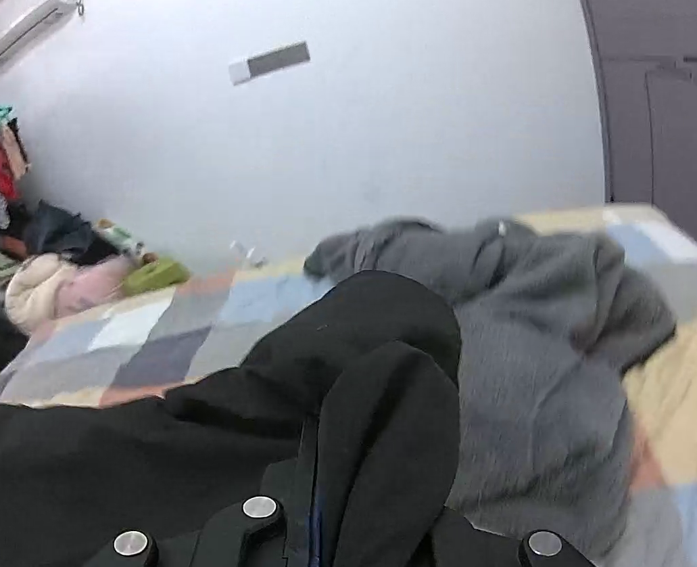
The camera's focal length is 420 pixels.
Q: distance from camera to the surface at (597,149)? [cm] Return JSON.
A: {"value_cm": 159.2}
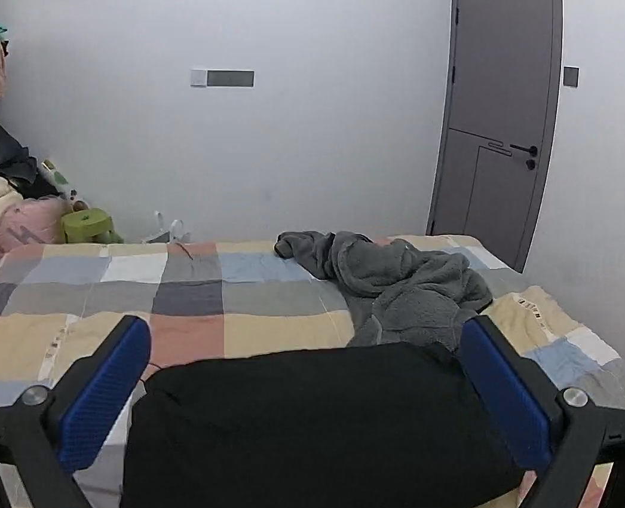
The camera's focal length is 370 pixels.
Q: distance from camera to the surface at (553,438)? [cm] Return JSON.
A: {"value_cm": 6.4}
